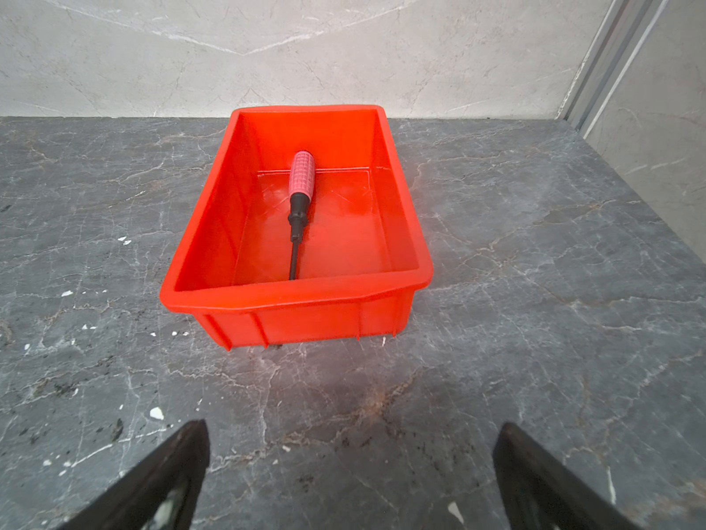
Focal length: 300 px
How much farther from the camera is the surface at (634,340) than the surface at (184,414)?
2.8 centimetres.
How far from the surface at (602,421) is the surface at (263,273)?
22.5 centimetres.
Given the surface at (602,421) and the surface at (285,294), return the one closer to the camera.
The surface at (285,294).
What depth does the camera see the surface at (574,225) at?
26.1 centimetres.
